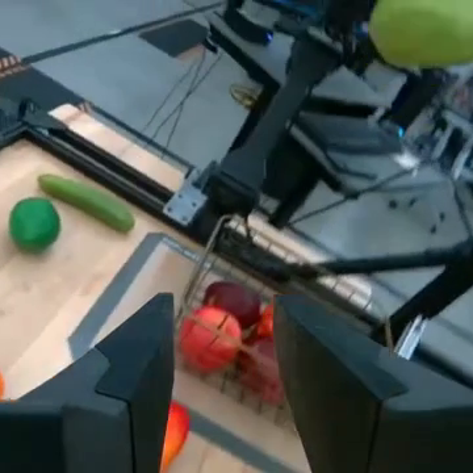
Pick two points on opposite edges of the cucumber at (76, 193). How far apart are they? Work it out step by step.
Real size ≈ 16.2 cm
Edges: (41, 175), (133, 222)
Apparent size = √((133 − 41)² + (222 − 175)²) = 103 px
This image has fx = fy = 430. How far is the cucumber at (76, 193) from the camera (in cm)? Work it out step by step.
Distance = focal length × real size / apparent size = 430 × 16.2 / 103 = 67.6 cm
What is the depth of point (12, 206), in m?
0.63
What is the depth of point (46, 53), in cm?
285.9
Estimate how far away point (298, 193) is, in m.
1.89
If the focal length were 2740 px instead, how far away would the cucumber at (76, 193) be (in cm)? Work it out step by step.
Distance = focal length × real size / apparent size = 2740 × 16.2 / 103 = 431.0 cm
